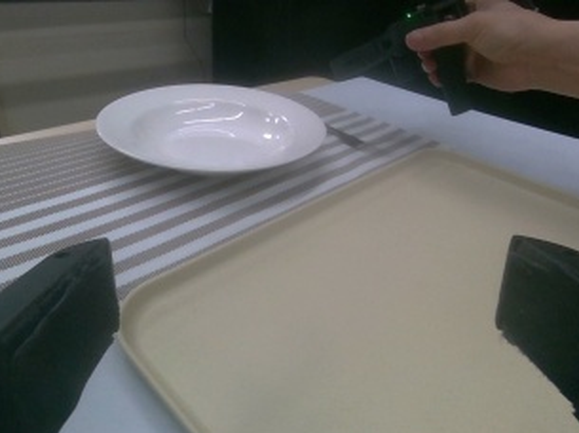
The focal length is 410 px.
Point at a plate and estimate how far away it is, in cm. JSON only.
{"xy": [202, 128], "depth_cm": 44.1}
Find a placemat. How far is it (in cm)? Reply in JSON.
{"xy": [40, 194], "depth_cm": 32.6}
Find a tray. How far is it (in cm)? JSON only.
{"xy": [314, 344], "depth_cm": 22.3}
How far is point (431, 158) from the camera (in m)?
0.43
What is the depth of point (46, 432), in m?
0.07
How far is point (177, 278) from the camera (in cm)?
24.7
